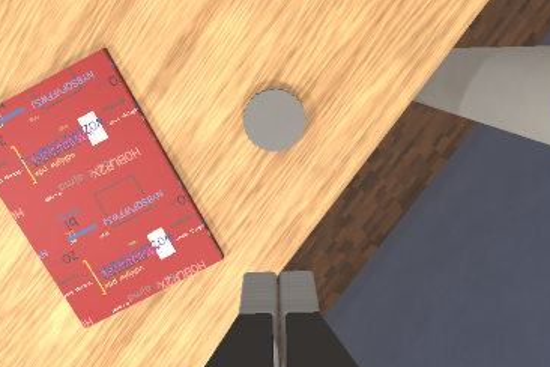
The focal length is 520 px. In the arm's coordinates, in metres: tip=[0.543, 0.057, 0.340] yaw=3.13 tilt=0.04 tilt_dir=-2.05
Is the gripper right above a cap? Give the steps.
Cap: at (274, 119)
Spot straight below the gripper: (268, 129)
Gap right in the picture ≈ 0.005 m
Gap up in the picture ≈ 0.008 m
Picture right, in the arm's axes = (cos(yaw), sin(yaw)) = (cos(3.13), sin(3.13)) = (-1.000, 0.012)
Picture up, in the arm's axes = (-sin(yaw), cos(yaw)) = (-0.012, -1.000)
Move = gap right × picture right + gap up × picture up = 0.005 × (-1.000, 0.012) + 0.008 × (-0.012, -1.000) = (-0.005, -0.008) m
Goal = tip + move = (0.543, 0.057) + (-0.005, -0.008) = (0.538, 0.049) m
Length of the move = √((-0.005)² + (-0.008)²) = 0.009 m
Lined up (within 0.02 m)? 0.009 < 0.02, so yes
